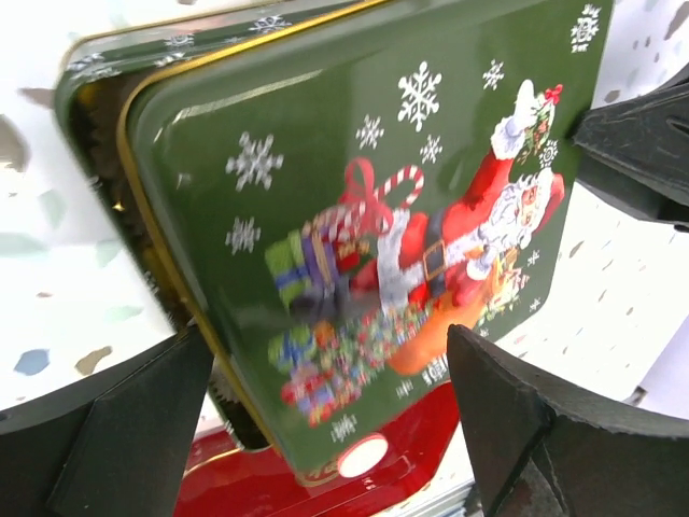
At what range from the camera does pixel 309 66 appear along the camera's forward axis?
0.10 metres

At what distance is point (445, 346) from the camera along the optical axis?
0.20m

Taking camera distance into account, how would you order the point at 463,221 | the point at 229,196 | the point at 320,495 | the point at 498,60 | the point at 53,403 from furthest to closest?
the point at 320,495 > the point at 463,221 > the point at 498,60 > the point at 229,196 > the point at 53,403

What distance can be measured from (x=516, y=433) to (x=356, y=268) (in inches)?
2.77

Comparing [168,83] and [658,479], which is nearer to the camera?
[658,479]

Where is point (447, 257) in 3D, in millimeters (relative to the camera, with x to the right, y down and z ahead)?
(37, -2, 164)

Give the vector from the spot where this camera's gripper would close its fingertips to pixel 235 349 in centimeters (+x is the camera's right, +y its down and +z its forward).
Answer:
(-2.7, 0.2, -2.0)

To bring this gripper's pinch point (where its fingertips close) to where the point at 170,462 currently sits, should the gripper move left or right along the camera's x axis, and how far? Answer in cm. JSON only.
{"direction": "left", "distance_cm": 4.0}

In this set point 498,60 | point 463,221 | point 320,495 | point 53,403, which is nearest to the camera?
point 53,403

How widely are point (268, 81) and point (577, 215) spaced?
30.2cm

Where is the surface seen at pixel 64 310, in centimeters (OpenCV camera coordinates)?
(-12.0, 2.0, 17.3)

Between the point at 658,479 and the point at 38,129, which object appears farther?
the point at 38,129

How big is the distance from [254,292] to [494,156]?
0.319ft

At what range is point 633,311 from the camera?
0.50 m

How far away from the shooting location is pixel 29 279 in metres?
0.16

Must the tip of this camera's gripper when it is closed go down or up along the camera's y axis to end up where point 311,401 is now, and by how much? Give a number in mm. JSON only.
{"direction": "down", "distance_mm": 29}

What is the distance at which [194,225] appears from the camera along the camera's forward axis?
0.10 meters

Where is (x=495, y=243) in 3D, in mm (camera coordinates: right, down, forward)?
(61, -8, 178)

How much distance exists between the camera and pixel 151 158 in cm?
9.1

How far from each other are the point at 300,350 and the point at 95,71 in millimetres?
98

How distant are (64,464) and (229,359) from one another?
0.06 m

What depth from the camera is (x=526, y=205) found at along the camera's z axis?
17.7 cm

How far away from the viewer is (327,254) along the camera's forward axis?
0.13m

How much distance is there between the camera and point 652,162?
16.4cm

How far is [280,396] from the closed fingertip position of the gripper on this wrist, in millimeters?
29

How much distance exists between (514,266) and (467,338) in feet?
0.27

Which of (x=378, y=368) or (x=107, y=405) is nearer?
(x=107, y=405)
